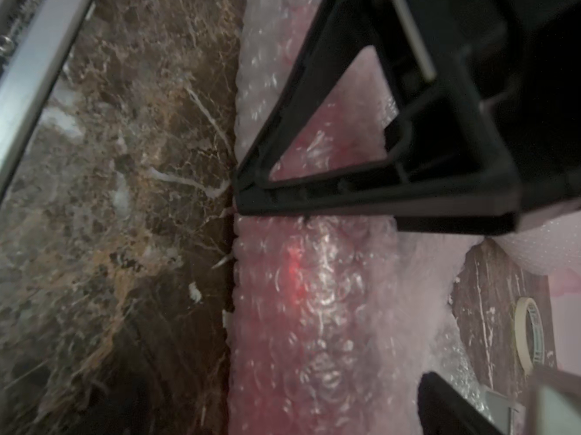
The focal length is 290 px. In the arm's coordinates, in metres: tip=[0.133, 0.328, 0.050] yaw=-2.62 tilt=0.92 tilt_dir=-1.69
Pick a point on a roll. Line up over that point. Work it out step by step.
Roll: pixel (310, 322)
Going straight down, the gripper lands at: (283, 388)
Error right in the image: about 0.005 m
Error up in the image: about 0.020 m
Image right, in the arm's axes = (cos(yaw), sin(yaw)) = (cos(-2.62), sin(-2.62)) = (-0.867, -0.498)
Image up, in the arm's axes = (-sin(yaw), cos(yaw)) = (0.498, -0.867)
Move = error right * image right + error up * image up = 0.005 * (-0.867, -0.498) + 0.020 * (0.498, -0.867) = (0.006, -0.020) m
Target = tip + move = (0.133, 0.328) + (0.006, -0.020) = (0.139, 0.308) m
Distance to move = sqrt(0.006^2 + (-0.020)^2) = 0.021 m
Lined up to begin with (within 0.02 m)? 0.021 >= 0.02, so no
